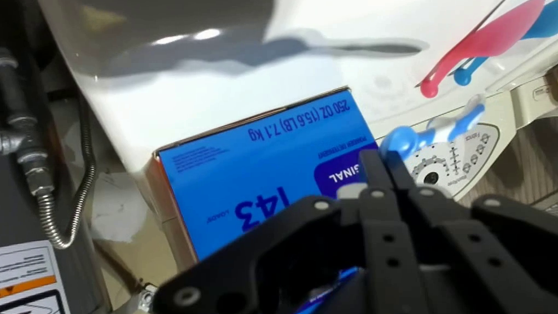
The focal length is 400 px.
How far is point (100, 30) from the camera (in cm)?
15.5
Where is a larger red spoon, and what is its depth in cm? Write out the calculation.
Pixel: (487, 43)
Edges: (474, 32), (489, 56)
Size in the image = √((489 - 474)² + (56 - 32)²) = 28 px
Actual size ≈ 2.3 cm
Depth = focal length · actual size / size in the image = 400 · 2.3 / 28 = 32.9 cm
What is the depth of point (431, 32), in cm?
29.3
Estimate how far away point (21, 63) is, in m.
0.566
